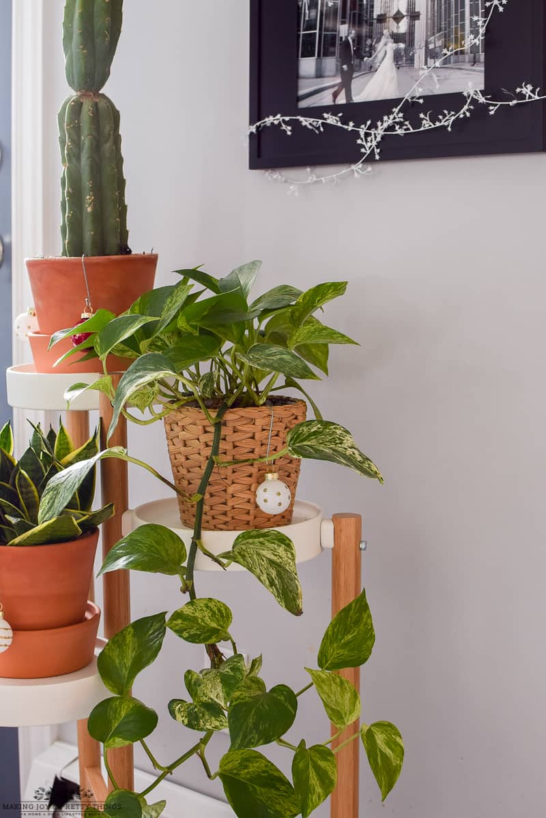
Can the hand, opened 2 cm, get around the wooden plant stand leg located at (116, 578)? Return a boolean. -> False
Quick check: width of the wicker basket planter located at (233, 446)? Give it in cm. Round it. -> Close to 18 cm.
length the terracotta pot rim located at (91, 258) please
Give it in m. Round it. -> Best guess, 0.16 m.
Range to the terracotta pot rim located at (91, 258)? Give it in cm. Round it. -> About 149 cm.
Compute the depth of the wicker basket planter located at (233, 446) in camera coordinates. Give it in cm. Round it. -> I'd say 135 cm.
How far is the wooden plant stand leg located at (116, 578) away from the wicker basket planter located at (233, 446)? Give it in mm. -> That's roughly 294 mm.
